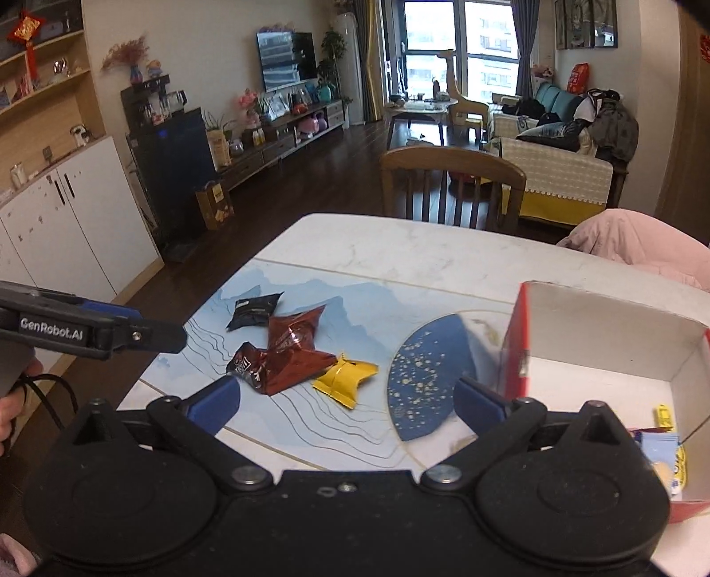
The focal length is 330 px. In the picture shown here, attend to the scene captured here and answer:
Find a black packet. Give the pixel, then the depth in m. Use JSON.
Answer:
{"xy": [255, 311], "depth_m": 0.435}

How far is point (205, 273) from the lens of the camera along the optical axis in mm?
1879

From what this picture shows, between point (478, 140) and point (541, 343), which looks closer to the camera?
point (541, 343)

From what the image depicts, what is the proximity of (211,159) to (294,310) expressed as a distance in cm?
224.0

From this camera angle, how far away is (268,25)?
8.378 feet

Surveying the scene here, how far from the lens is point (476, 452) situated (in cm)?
6.3

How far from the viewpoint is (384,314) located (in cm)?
44.7

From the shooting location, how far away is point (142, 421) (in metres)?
0.073

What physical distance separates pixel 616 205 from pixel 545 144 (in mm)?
577

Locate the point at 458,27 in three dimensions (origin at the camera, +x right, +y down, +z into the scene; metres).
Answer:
(1.489, -3.735, 3.151)

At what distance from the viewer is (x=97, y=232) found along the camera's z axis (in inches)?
57.79

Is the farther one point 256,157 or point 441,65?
point 441,65

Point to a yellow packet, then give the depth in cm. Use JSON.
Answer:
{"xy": [346, 377], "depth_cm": 34.8}

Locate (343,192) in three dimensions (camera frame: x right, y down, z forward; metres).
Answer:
(-0.045, -0.879, 2.565)

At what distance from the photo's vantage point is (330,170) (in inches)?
117.02

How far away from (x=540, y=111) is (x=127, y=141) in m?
3.618

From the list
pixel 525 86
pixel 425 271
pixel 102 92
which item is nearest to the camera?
pixel 425 271

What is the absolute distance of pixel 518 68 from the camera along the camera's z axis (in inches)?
127.08

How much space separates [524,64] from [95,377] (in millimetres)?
5434

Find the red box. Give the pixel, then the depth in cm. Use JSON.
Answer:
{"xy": [595, 337], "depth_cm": 30.5}
